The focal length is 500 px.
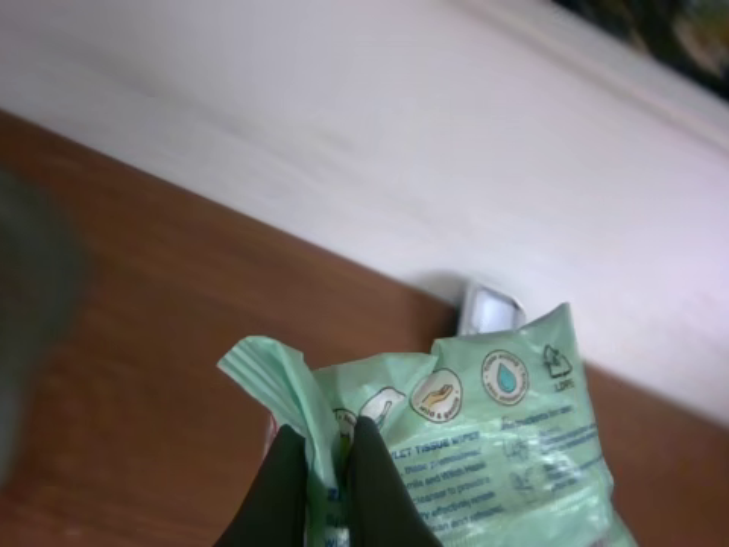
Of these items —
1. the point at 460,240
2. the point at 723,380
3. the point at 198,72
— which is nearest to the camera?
the point at 198,72

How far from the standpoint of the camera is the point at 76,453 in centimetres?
43.2

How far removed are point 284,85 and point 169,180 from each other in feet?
0.763

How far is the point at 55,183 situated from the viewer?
588mm

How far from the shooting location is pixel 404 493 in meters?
0.069

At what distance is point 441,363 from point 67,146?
68.1 centimetres

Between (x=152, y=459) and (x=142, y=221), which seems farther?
(x=142, y=221)

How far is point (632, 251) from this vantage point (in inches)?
25.57

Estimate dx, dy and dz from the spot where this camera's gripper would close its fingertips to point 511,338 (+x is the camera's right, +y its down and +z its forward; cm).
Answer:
(4.5, -1.7, 3.7)

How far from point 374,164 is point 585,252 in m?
0.300

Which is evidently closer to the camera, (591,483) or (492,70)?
(591,483)

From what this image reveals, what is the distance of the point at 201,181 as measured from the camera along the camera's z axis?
0.663 meters

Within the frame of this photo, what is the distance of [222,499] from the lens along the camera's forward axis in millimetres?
466

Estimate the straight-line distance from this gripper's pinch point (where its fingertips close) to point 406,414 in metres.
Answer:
0.023

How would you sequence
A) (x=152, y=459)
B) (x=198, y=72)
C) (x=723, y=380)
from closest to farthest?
(x=152, y=459)
(x=198, y=72)
(x=723, y=380)

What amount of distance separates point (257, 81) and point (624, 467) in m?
0.724

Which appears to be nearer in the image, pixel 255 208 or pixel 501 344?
pixel 501 344

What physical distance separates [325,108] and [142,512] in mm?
454

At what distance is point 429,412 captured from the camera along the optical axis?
11.2cm

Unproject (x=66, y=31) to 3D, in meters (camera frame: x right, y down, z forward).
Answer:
(-0.338, -0.275, 0.533)

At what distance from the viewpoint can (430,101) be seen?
0.540 metres

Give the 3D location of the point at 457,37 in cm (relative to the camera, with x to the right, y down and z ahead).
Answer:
(9.1, -23.2, 48.9)

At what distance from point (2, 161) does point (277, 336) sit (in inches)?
15.73

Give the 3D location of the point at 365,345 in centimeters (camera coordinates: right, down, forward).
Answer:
(0.0, 9.5, 65.3)

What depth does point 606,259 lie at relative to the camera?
0.664m

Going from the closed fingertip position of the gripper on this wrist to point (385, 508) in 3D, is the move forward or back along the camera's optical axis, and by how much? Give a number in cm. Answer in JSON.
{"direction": "back", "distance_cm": 3.0}

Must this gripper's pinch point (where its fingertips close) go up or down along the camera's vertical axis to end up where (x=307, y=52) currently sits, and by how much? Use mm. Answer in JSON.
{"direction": "up", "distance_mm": 268}
